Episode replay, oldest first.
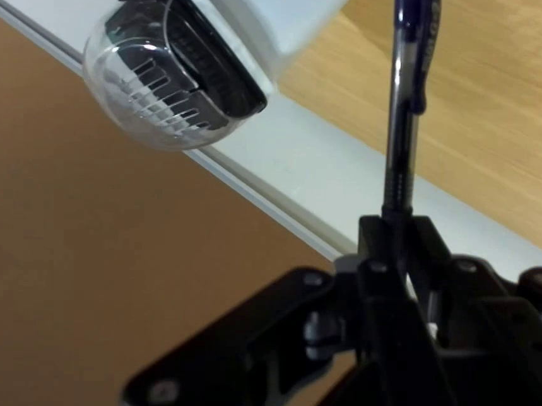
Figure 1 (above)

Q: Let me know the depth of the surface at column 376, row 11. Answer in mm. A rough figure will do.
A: 492 mm
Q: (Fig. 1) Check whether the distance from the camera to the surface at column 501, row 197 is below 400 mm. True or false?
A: False
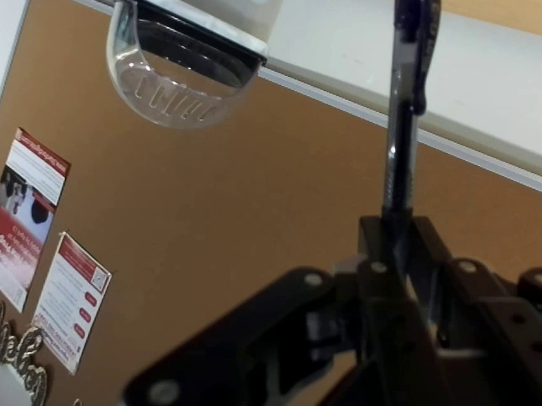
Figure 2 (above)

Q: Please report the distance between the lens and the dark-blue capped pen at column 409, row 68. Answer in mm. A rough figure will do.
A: 142 mm
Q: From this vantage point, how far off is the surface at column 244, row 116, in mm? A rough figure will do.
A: 911 mm
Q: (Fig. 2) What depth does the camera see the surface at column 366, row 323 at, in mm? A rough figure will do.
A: 97 mm
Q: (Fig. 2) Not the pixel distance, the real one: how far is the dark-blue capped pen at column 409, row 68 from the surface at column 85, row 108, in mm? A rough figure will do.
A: 1167 mm
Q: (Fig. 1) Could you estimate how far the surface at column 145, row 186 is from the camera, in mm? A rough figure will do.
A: 856 mm
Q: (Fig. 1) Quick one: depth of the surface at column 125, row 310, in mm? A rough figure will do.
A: 765 mm
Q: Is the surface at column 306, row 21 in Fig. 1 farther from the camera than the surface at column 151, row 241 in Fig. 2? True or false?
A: False
